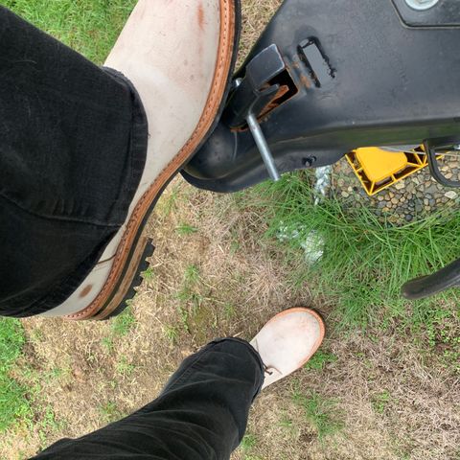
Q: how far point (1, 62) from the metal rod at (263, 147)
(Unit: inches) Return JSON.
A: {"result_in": 10.6}
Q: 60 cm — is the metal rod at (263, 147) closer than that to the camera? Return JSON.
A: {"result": false}
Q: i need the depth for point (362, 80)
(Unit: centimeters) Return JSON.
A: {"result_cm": 77.2}
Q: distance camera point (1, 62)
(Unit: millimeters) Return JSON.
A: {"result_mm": 707}
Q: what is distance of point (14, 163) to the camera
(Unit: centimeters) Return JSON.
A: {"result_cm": 70.3}
